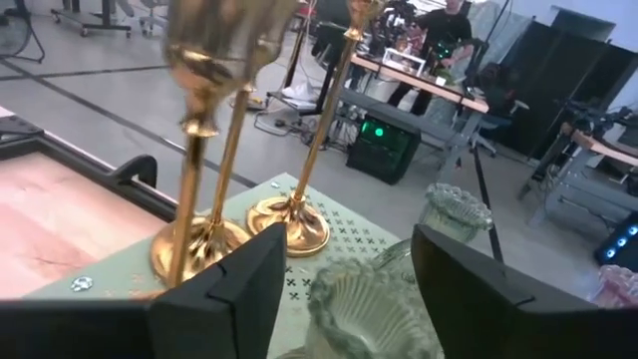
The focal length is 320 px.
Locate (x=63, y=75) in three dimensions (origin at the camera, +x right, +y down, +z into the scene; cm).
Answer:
(-221.1, -91.6, 278.0)

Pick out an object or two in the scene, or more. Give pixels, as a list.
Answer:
- green holder [371,303]

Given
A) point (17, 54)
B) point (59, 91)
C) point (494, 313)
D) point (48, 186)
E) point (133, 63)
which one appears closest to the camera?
point (494, 313)

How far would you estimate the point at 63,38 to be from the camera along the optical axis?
347.9cm

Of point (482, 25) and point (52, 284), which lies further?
point (482, 25)

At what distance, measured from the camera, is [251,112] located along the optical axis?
340.4 centimetres

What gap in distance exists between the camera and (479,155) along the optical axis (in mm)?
4272

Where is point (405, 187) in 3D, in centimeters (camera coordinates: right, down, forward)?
(74.8, 5.5, 286.4)

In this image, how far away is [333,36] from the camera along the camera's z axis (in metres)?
3.457

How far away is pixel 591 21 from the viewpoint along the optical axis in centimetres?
352.4

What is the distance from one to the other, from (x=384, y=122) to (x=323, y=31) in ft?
4.592

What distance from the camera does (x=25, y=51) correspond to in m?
2.962

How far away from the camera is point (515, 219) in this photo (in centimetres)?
288.4

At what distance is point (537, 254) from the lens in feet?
8.103

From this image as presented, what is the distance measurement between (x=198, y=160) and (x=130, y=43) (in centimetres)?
491.5

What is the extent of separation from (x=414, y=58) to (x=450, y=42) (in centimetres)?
37.8

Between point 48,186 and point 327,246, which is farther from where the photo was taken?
point 48,186

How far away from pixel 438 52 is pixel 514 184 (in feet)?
5.858
